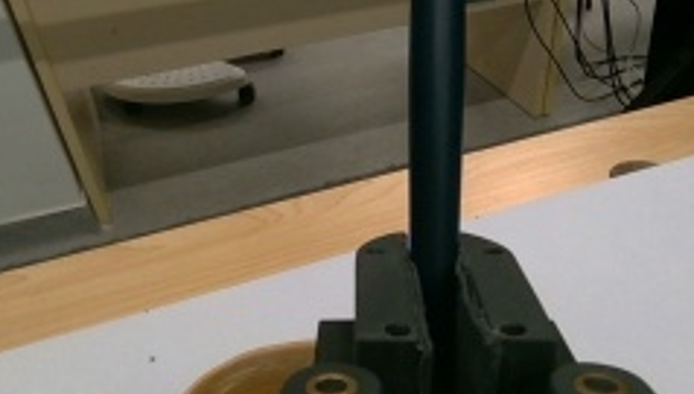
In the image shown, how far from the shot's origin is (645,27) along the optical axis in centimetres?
190.6

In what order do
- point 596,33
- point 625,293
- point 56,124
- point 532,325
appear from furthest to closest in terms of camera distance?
point 596,33
point 56,124
point 625,293
point 532,325

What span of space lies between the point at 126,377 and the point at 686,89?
4.708ft

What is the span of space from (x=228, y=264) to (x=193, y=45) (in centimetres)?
105.5

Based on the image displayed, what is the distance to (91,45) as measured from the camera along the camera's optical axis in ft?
4.179

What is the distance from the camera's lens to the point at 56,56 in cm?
125.7

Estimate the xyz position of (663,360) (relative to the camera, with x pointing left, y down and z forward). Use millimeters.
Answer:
(-150, 77, 289)

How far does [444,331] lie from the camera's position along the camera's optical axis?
0.309ft

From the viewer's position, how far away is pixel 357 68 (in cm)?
204.7

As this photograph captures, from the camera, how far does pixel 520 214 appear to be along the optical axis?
39.0cm

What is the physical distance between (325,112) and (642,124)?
1.363 meters

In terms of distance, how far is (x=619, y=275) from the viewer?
33.8cm

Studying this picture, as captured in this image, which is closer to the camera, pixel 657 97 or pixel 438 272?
pixel 438 272

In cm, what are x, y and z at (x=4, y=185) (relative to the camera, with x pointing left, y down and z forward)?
(70.5, -2.1, 132.6)

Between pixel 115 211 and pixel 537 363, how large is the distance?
1523 millimetres

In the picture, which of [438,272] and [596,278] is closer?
[438,272]

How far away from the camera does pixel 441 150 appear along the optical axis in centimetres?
9.2

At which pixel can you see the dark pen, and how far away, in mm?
(438, 89), 92 mm
